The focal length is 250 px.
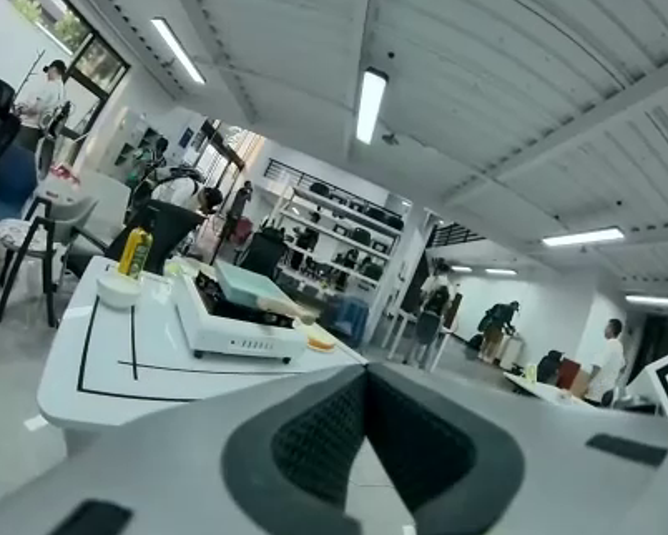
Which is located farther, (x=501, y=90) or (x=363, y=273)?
(x=363, y=273)

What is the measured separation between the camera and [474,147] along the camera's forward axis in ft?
7.882

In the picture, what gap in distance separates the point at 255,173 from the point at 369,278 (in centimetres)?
314.9

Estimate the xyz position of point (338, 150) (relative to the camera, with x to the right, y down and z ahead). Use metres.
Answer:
(0.046, -2.035, 4.077)

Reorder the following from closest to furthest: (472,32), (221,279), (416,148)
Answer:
1. (221,279)
2. (472,32)
3. (416,148)

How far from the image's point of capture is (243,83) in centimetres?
311.1

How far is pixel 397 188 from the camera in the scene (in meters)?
4.098

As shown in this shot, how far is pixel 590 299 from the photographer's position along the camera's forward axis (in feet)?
9.947

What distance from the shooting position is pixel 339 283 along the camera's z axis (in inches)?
150.37

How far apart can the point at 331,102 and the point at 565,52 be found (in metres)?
2.527

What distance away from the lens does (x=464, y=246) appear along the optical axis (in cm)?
499.2

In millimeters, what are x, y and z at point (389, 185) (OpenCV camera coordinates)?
(951, -1423, 4101)

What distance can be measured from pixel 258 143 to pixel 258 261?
2.927 meters

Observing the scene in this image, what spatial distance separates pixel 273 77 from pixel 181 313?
135.03 inches

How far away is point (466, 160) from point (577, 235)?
1.739m

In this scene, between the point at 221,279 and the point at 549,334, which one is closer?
the point at 221,279

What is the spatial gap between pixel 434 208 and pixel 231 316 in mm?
4217

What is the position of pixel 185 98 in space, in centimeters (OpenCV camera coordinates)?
(-289.4, -309.0, 382.4)

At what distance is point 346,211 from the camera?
3.706 meters

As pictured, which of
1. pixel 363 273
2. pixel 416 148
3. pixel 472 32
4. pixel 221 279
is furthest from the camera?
pixel 363 273

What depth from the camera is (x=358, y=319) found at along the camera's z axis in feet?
10.150

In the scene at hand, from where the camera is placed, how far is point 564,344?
335.1cm
